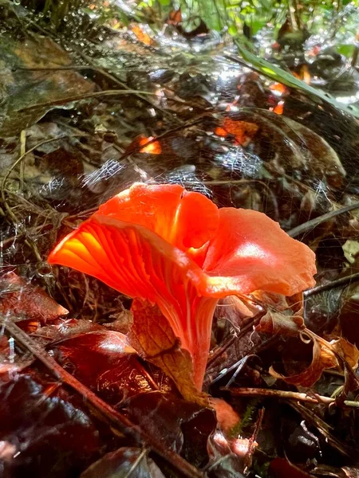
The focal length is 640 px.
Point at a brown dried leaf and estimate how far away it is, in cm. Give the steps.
Location: (163, 348)
Endpoints: (132, 303), (204, 405)
Size in pixels = √((204 - 132)² + (405 - 303)²) = 125 px
Physical size ≈ 1.7 cm
Distance from the camera = focal length · physical size / size in pixels = 640 · 1.7 / 125 = 8.7 cm
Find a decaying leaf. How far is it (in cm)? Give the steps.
Location: (104, 364)
Endpoints: (61, 340), (156, 389)
Size in pixels = √((156 - 61)² + (389 - 340)²) = 107 px
Physical size ≈ 1.5 cm
Distance from the camera = focal length · physical size / size in pixels = 640 · 1.5 / 107 = 9.0 cm
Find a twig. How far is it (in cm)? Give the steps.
Location: (84, 97)
Endpoints: (17, 110), (153, 94)
Size in pixels = √((153 - 17)² + (110 - 94)²) = 137 px
Physical size ≈ 3.3 cm
Distance from the camera = focal length · physical size / size in pixels = 640 · 3.3 / 137 = 15.4 cm
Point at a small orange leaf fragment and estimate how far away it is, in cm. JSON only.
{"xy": [314, 366], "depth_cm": 9.6}
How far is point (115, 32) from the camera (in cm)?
19.0
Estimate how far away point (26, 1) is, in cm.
17.9
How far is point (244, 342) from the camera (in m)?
0.104
